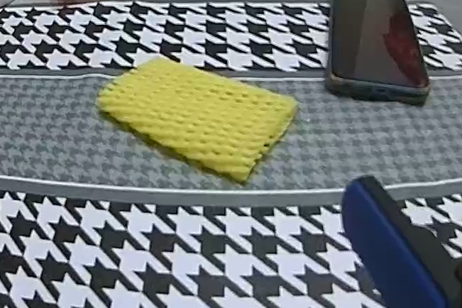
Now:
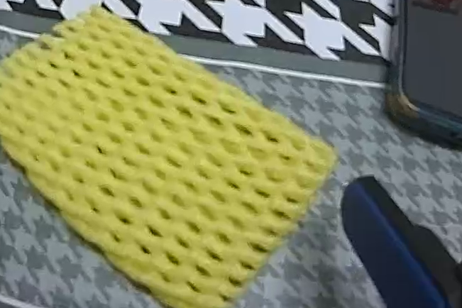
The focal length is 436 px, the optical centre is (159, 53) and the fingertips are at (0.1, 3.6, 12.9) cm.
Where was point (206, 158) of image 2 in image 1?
[227, 111]
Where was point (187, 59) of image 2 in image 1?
[209, 75]
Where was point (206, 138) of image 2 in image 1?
[226, 103]
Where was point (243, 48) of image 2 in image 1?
[241, 72]
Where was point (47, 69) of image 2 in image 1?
[138, 84]
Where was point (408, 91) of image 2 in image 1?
[336, 73]
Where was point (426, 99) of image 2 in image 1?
[348, 75]
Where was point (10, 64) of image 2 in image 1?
[111, 86]
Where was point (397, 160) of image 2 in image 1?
[337, 108]
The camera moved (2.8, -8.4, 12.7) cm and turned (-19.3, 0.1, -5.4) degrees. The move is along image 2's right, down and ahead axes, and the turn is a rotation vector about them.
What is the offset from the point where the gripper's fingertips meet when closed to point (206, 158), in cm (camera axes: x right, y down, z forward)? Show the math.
Same point in image 1: (227, 111)
Lens distortion: small
Corrected for the turn = (227, 111) rotated by (19.3, -0.1, 5.4) degrees = (228, -31)
Disparity in y = -31 - 158 = -189 px
Pixels from centre = -31 - 53 = -84 px
Depth = (focal length × move down - pixels from centre × move ahead) / disparity = (436 × (-8.4) - (-84) × 12.7) / (-189) = (-3662.4 - (-1066.8)) / (-189) = -2595.6 / (-189) = 13.7 cm
Right of the camera = (x - centre x) × depth / focal length = (206 - 159) × 13.7 / 436 = 1.5 cm
Down from the camera = (y - centre y) × depth / focal length = (158 - 53) × 13.7 / 436 = 3.3 cm
Offset = (right, down, depth) - fingertips = (1.5, 3.3, 13.7) - (0.1, 3.6, 12.9) = (1.4, -0.3, 0.8) cm
Would the fingertips close on that exact spot? maybe
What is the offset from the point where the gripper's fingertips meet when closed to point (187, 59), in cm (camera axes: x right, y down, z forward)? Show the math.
Same point in image 1: (209, 75)
Lens distortion: small
Corrected for the turn = (209, 75) rotated by (19.3, -0.1, 5.4) degrees = (215, -70)
Disparity in y = -70 - 59 = -129 px
Pixels from centre = -70 - 53 = -123 px
Depth = (focal length × move down - pixels from centre × move ahead) / disparity = (436 × (-8.4) - (-123) × 12.7) / (-129) = (-3662.4 - (-1562.1)) / (-129) = -2100.3 / (-129) = 16.3 cm
Right of the camera = (x - centre x) × depth / focal length = (187 - 159) × 16.3 / 436 = 1.0 cm
Down from the camera = (y - centre y) × depth / focal length = (59 - 53) × 16.3 / 436 = 0.2 cm
Offset = (right, down, depth) - fingertips = (1.0, 0.2, 16.3) - (0.1, 3.6, 12.9) = (0.9, -3.4, 3.4) cm
Would the fingertips close on that exact spot? no
